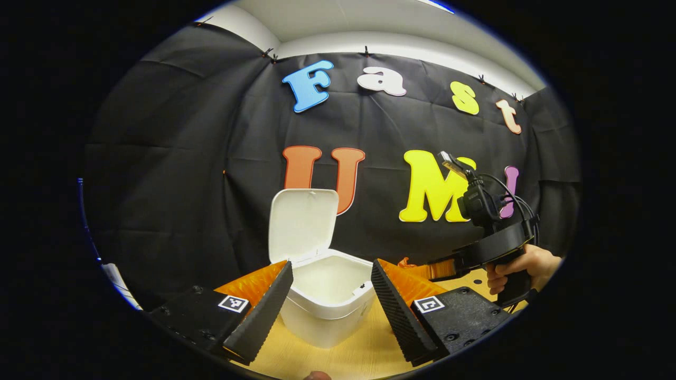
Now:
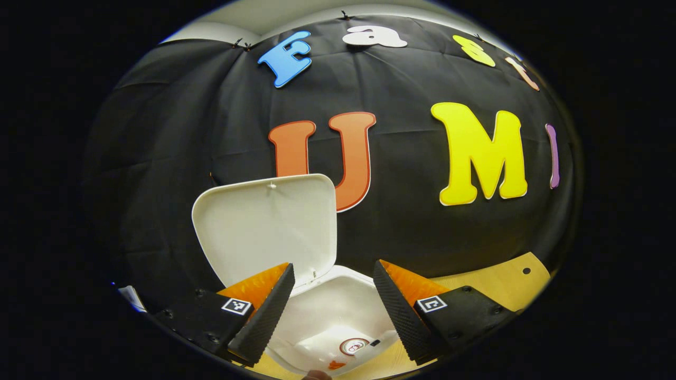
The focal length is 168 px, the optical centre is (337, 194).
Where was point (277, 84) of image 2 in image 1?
[296, 109]
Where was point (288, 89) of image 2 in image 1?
[304, 115]
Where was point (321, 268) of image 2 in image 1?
[320, 249]
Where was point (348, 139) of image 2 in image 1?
[343, 167]
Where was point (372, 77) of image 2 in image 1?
[370, 122]
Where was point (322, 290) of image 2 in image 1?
[318, 266]
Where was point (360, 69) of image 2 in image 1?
[363, 112]
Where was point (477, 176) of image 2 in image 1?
[428, 203]
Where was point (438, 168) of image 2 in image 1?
[401, 195]
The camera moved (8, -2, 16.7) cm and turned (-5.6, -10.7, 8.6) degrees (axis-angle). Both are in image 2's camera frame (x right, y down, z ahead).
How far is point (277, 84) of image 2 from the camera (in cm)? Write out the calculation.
Match in image 1: (296, 109)
Lens distortion: too large to triangulate
Estimated depth ~ 42.8 cm
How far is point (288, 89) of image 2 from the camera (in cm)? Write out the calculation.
Match in image 1: (304, 115)
Lens distortion: too large to triangulate
Estimated depth ~ 42.4 cm
